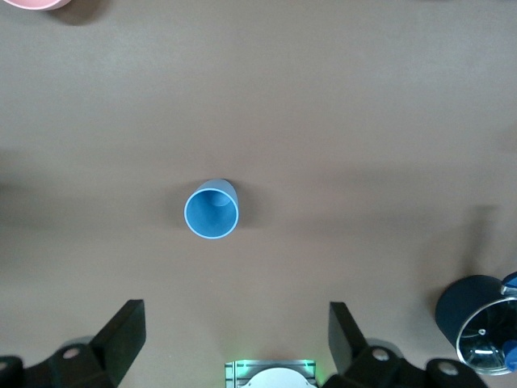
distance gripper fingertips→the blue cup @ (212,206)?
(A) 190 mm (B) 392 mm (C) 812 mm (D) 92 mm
B
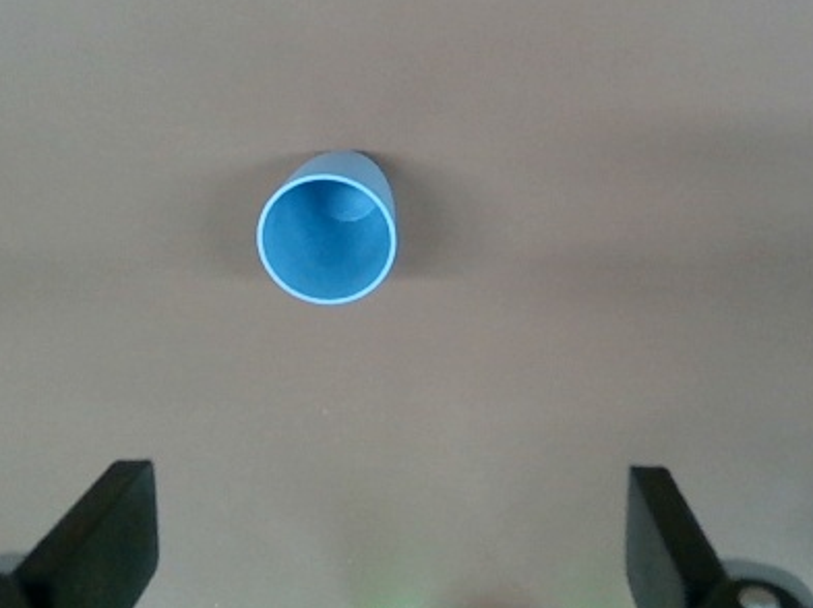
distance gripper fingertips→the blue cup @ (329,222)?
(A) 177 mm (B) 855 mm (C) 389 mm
C
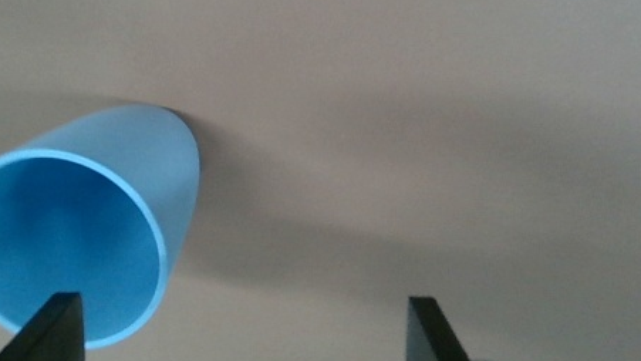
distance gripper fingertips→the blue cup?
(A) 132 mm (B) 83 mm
A
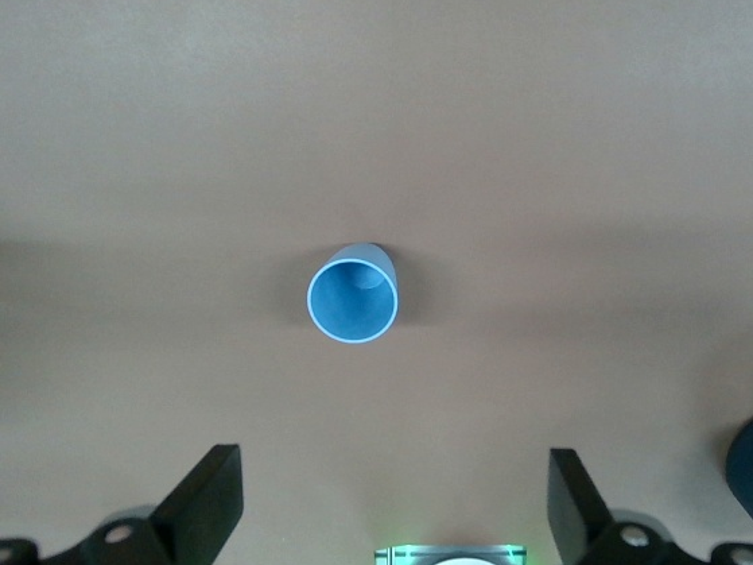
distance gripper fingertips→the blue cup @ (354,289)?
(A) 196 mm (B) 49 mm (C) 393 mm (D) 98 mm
C
